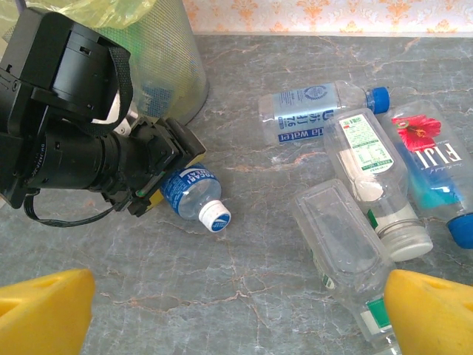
Would denying that the white cap at <214, 214> is to the left of the small bottle at <293, 115> be a mistake?
yes
If the blue-capped bottle at <193, 190> is dragged toward the small bottle at <293, 115>, which side of the blue-capped bottle at <193, 190> trails, right or left?
left
Does a band rising from the image's bottom edge touch the small bottle at <293, 115> before it touches the blue-capped bottle at <193, 190>?
no
